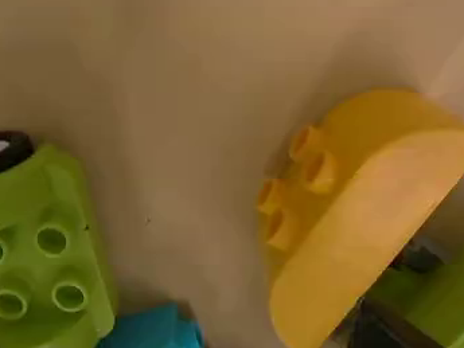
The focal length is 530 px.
### Which side edge, right or left, could the curved yellow block at (373, 169) reach with the shorter sideways trip?
Right.

### Which side edge of the frame is the curved yellow block at (373, 169) closest to: left or right?
Right.

